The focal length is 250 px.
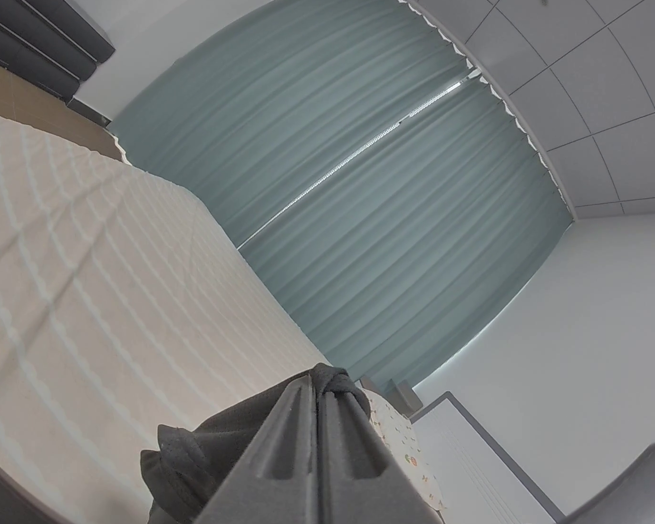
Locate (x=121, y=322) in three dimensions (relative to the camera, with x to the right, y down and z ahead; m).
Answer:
(-0.351, 0.106, 0.337)

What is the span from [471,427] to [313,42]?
2.871 m

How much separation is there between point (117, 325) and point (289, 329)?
0.919 metres

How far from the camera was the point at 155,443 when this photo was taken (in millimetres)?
247

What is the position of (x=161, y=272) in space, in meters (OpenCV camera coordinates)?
(-0.412, 0.027, 0.538)

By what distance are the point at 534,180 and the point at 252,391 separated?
257.1cm

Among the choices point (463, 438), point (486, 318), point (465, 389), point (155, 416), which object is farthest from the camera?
point (486, 318)

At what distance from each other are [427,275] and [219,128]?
186.5cm

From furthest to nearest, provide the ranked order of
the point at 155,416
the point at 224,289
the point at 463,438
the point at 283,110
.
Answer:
the point at 283,110
the point at 463,438
the point at 224,289
the point at 155,416

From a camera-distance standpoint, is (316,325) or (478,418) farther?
(316,325)

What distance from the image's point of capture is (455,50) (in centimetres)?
163.6

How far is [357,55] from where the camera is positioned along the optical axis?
62.55 inches

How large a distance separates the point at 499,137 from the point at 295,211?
182.4cm

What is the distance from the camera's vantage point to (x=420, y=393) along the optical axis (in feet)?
5.541

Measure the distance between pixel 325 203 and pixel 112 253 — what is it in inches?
54.20

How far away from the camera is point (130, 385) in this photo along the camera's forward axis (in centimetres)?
27.6

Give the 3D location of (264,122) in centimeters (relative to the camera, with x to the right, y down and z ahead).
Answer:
(-44.5, -100.1, 158.5)

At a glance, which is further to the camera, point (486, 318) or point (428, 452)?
point (486, 318)

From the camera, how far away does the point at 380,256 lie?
1707 mm

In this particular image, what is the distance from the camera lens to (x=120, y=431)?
0.215 meters

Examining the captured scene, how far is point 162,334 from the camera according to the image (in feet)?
1.360

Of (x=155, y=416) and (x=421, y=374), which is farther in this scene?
(x=421, y=374)

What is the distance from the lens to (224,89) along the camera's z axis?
1541 mm
